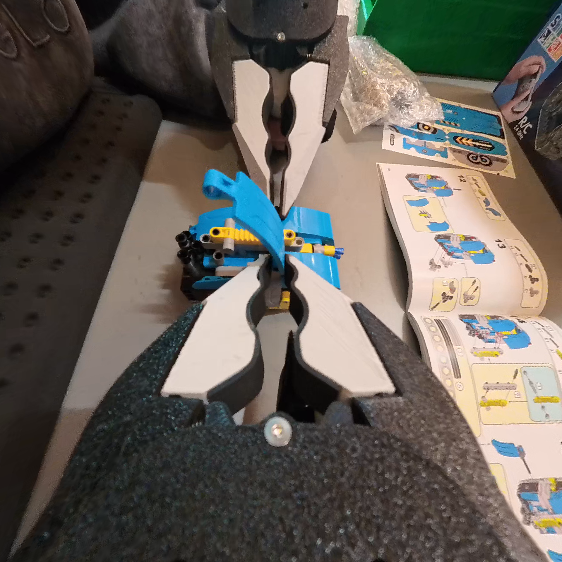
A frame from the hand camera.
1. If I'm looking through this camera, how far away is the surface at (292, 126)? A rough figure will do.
The surface at (292, 126) sits about 0.16 metres away.
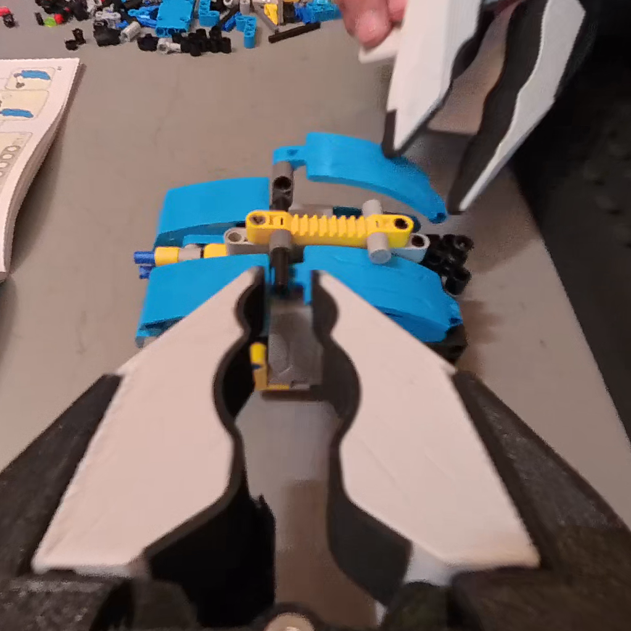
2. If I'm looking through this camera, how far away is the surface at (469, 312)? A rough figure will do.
The surface at (469, 312) sits about 0.23 metres away.
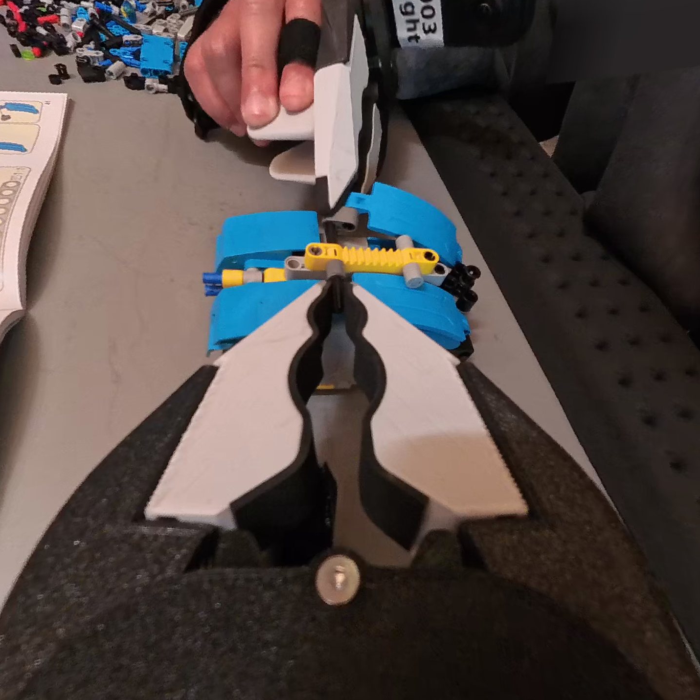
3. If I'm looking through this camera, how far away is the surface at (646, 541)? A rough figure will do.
The surface at (646, 541) sits about 0.18 metres away.
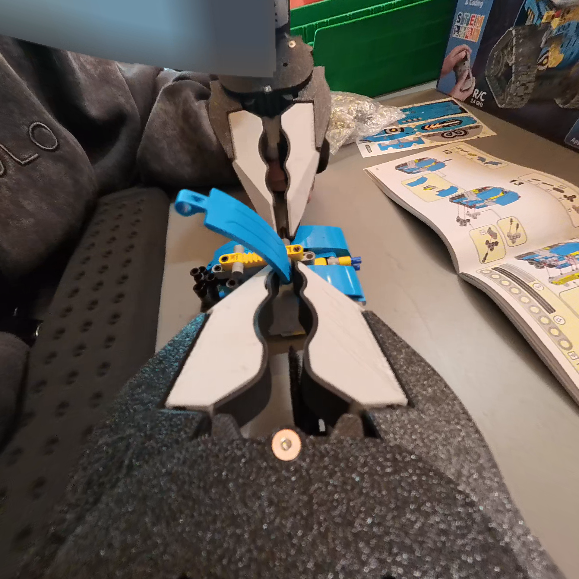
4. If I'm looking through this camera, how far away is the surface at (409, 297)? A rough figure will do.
The surface at (409, 297) sits about 0.20 metres away.
